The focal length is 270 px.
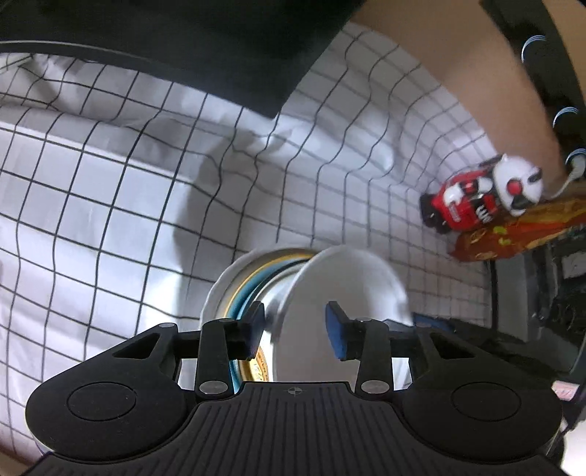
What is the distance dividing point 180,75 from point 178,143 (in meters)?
0.068

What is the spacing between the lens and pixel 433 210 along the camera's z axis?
455mm

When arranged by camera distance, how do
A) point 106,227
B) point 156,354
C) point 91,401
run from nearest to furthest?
point 91,401 → point 156,354 → point 106,227

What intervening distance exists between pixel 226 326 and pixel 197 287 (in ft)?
0.534

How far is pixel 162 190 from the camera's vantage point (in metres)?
0.215

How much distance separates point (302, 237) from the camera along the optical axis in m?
0.331

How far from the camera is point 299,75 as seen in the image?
19.1 cm

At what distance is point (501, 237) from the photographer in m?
0.391

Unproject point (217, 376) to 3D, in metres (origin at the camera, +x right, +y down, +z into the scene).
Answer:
(-0.021, 0.036, 0.065)

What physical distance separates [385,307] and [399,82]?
31.3 cm

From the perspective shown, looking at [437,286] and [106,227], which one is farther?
[437,286]

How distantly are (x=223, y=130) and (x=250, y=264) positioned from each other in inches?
6.33

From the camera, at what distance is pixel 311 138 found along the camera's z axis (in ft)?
1.071

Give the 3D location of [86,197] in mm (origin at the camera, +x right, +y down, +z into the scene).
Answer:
(-180, -39, 185)

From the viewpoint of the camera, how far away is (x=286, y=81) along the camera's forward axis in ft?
0.647

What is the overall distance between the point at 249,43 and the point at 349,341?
0.208m

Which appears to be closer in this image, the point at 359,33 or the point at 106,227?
the point at 106,227

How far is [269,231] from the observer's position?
0.310 meters

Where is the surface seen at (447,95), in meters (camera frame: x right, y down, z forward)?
(0.229, -0.221, 0.321)

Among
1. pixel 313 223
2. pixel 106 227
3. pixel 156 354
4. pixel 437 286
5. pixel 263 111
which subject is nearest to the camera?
pixel 156 354

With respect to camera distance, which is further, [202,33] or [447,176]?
[447,176]

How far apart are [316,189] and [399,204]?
171 millimetres

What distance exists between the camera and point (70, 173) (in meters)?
0.175
